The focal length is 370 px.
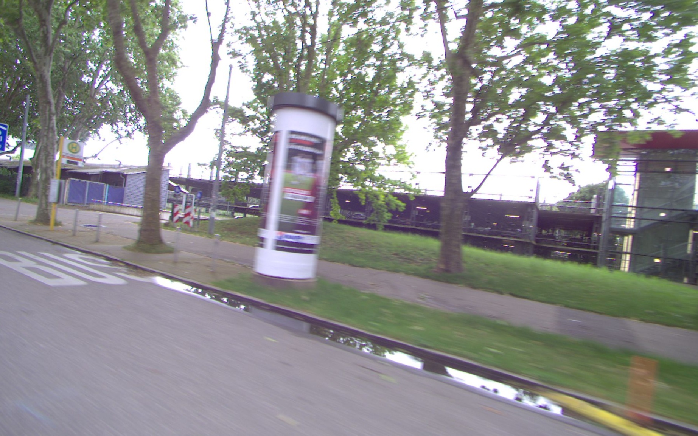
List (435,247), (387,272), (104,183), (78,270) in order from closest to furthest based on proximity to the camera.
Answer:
(78,270), (387,272), (435,247), (104,183)

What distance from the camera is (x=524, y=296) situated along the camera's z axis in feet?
36.4

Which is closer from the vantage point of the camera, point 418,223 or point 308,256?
point 308,256

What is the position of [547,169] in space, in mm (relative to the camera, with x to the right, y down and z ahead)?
(8245, -1914, 15570)

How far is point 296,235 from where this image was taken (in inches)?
319

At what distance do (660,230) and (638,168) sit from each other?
431cm

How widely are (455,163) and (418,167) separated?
674 inches

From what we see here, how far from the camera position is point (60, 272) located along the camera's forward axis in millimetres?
7274

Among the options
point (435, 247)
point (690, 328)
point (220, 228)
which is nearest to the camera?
point (690, 328)

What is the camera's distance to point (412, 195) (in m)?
30.2

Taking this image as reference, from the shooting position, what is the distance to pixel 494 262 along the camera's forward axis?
1645 cm

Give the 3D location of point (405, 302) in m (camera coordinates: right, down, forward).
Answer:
(1.25, 1.81, 8.27)

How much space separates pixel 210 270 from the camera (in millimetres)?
9469

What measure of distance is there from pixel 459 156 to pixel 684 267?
71.5ft

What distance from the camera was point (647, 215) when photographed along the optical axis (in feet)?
84.5

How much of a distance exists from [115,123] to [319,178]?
131 ft

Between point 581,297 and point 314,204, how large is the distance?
9.08m

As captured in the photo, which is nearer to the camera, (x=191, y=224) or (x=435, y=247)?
(x=435, y=247)

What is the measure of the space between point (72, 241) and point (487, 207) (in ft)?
112

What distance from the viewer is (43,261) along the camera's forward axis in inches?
323

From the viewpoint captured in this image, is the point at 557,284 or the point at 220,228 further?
the point at 220,228

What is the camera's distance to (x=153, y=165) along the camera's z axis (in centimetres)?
1166

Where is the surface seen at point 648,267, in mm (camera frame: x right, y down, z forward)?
(20414, 3269, 25531)
